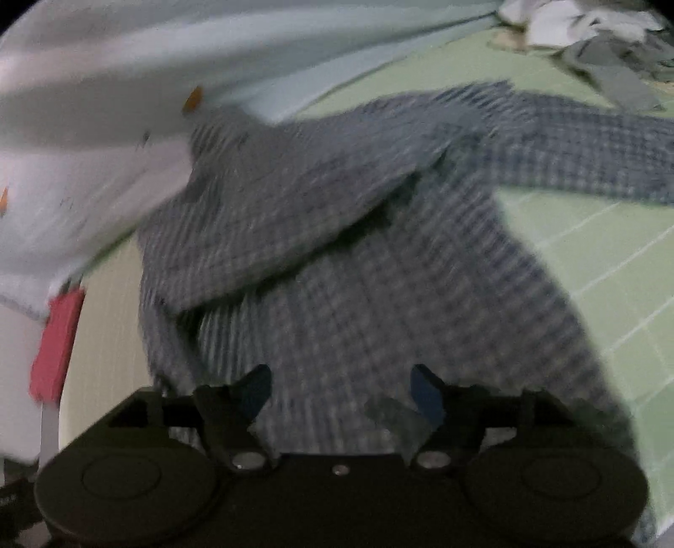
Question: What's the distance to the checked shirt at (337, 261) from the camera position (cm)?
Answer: 25 centimetres

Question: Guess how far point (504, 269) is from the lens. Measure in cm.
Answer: 19 centimetres

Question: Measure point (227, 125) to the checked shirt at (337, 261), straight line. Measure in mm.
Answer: 326 millimetres

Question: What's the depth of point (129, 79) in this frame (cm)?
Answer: 32 centimetres

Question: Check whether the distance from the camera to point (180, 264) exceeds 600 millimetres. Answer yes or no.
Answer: no

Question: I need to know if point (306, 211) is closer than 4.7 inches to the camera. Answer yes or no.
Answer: no

